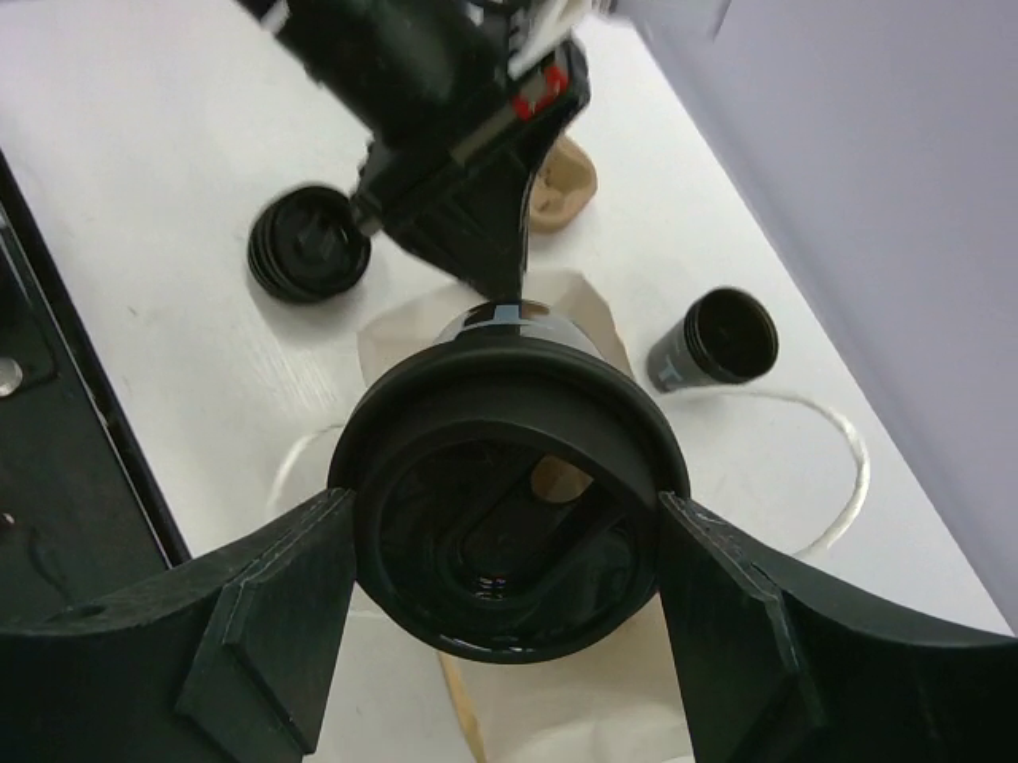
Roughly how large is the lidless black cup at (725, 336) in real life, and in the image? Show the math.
Actual size ≈ 11.1 cm
Opposite edges: (655, 344), (775, 331)
Size in the image = sqrt((775 - 655)^2 + (344 - 331)^2) = 121 px
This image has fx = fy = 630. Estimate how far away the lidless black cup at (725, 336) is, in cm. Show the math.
Distance = focal length * actual size / size in the image = 630 * 11.1 / 121 = 57.8 cm
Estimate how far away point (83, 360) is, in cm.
49.0
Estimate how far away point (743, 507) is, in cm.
63.8
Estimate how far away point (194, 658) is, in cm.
6.4
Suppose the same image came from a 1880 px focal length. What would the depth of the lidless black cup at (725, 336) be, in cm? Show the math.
Distance = focal length * actual size / size in the image = 1880 * 11.1 / 121 = 172.5 cm
